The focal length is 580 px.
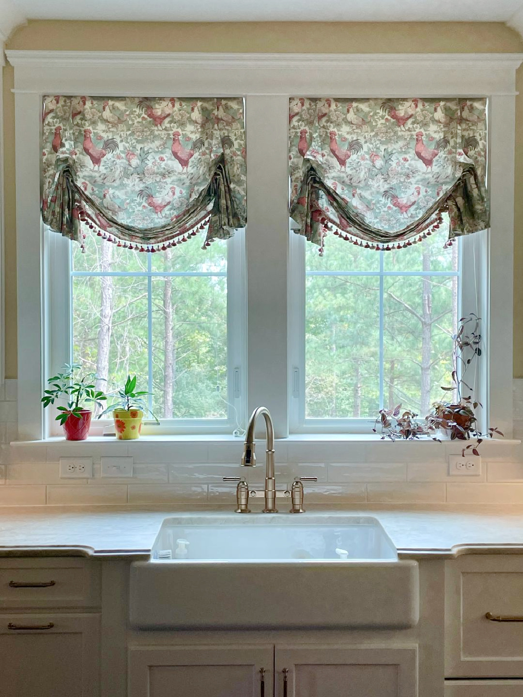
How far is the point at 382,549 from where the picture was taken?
1.98m

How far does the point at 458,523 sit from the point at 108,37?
230 cm

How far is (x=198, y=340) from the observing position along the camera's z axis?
2.47 meters

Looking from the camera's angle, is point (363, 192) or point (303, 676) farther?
point (363, 192)

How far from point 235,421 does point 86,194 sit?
1110 millimetres

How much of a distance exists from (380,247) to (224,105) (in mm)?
859

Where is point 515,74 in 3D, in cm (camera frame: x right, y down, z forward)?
(102, -111, 234)

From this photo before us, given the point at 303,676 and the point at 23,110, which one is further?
the point at 23,110

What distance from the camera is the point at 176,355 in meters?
2.47

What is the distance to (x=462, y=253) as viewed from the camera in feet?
8.09

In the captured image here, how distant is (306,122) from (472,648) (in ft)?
6.55

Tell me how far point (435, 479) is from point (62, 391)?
60.4 inches

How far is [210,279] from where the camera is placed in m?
2.48

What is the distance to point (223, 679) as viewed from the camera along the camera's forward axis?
1.75m

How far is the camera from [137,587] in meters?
1.73

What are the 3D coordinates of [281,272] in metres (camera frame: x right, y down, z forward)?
(0.08, -0.31, 2.35)

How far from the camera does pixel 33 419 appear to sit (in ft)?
7.66

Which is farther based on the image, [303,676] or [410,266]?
[410,266]

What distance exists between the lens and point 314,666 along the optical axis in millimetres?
1748

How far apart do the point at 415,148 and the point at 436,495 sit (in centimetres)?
141

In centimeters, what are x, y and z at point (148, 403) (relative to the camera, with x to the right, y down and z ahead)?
(-48, 24, 247)
